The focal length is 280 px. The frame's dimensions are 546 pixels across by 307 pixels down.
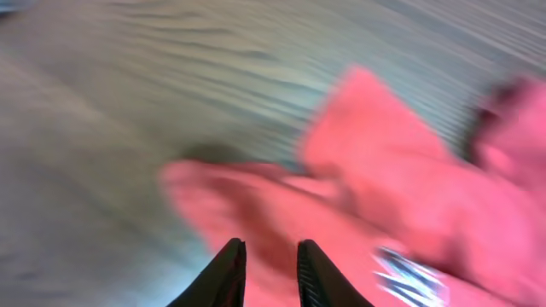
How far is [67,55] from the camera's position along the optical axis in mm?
258

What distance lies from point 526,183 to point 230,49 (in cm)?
26.7

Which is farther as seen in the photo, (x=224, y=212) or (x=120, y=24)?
(x=120, y=24)

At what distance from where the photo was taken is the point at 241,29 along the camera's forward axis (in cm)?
24.3

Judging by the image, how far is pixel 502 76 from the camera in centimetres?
22.3

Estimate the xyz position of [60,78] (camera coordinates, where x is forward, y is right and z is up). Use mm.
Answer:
(258, -198, 69)

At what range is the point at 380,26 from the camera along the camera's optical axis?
0.233 m

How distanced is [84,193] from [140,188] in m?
0.055

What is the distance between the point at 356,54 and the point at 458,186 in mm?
138

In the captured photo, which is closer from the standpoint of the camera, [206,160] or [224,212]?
[224,212]

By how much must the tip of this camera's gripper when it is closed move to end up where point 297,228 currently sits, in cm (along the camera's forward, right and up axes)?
(12.8, 2.2, -2.7)

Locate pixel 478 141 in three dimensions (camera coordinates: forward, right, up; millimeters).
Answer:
(223, 169, 9)

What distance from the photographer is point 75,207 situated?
25.3cm

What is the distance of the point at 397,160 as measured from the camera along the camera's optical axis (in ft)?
0.750

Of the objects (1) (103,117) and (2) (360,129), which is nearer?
(2) (360,129)

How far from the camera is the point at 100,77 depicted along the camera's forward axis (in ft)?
0.834

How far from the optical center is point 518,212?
21.9cm

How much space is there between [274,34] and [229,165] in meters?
0.120

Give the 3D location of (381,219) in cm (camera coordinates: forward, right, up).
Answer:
(22.8, 9.2, -5.6)

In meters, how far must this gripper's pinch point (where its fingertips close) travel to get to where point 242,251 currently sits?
0.010

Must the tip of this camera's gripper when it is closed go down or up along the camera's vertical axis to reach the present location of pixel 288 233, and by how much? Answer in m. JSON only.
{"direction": "down", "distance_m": 0.030}

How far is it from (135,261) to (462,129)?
11.95 inches

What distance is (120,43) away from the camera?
0.253 meters

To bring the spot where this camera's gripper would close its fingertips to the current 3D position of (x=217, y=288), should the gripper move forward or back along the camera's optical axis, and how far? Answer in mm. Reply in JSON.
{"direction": "back", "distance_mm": 35}
